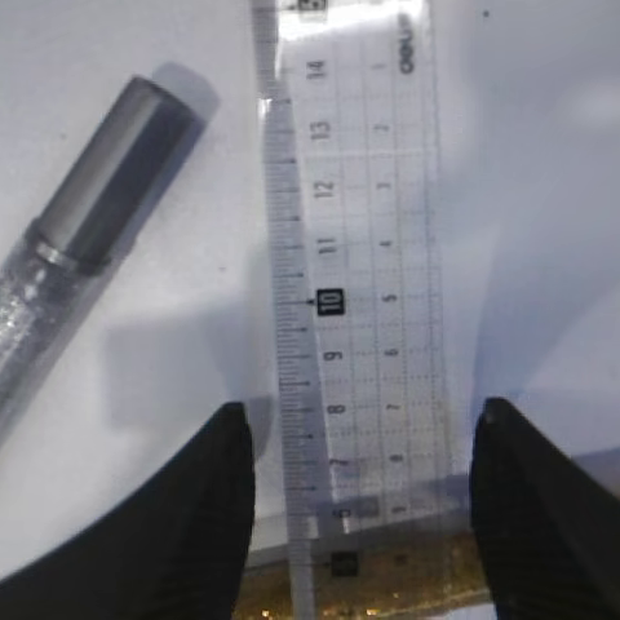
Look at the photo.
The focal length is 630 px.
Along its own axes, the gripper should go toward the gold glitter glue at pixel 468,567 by 2.1cm to the right and 2.8cm down.
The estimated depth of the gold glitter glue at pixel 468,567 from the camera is 12.4cm.
